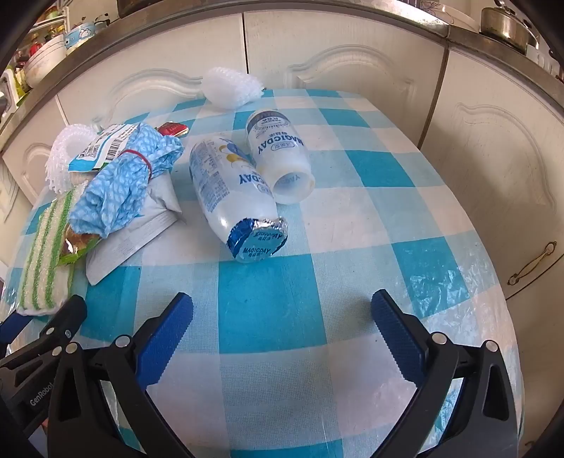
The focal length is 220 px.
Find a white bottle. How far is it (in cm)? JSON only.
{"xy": [238, 204], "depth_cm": 10.2}
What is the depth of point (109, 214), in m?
0.092
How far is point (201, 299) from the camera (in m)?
0.113
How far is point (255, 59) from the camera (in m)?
0.268
